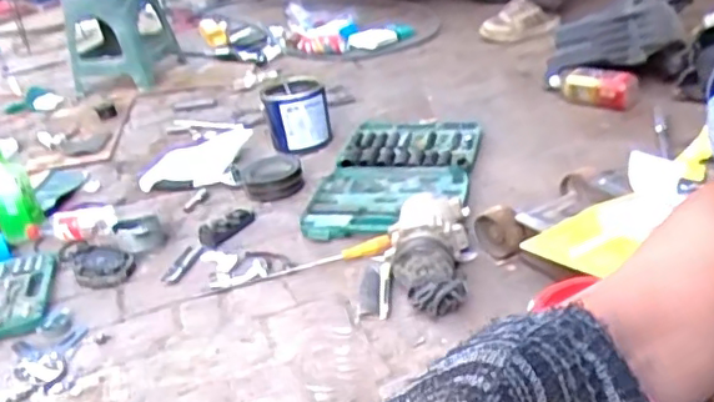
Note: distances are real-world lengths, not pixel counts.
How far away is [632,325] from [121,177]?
4.791 feet

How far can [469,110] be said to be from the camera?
176.6 centimetres

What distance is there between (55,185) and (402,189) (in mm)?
754

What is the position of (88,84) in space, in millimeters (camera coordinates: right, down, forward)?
(-741, -322, 1933)

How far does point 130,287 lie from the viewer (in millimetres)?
1245

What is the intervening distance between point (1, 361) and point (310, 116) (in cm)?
79.3

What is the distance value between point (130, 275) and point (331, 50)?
1039mm

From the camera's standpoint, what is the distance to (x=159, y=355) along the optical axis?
1.097m

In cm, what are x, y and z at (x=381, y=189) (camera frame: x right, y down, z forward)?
(5.0, -2.4, 143.1)

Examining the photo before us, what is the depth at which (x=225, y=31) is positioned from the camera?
2203mm

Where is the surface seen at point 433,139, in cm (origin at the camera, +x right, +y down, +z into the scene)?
(17.5, -14.1, 160.3)

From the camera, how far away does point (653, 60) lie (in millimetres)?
1772

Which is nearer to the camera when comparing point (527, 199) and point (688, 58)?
point (527, 199)

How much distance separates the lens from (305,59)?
2051 millimetres

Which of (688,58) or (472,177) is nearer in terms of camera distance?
(472,177)

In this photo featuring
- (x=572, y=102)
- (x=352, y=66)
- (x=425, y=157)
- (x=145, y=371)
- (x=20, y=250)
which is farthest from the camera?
(x=352, y=66)

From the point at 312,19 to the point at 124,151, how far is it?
30.73 inches

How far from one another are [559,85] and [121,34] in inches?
46.32

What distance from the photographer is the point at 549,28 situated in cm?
217.1

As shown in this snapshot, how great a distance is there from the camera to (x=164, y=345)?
1.114m

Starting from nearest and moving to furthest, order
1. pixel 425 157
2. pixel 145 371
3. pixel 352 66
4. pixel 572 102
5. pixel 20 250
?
pixel 145 371
pixel 20 250
pixel 425 157
pixel 572 102
pixel 352 66

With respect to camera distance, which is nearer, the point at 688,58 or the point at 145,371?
the point at 145,371

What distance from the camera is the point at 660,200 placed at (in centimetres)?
110.6
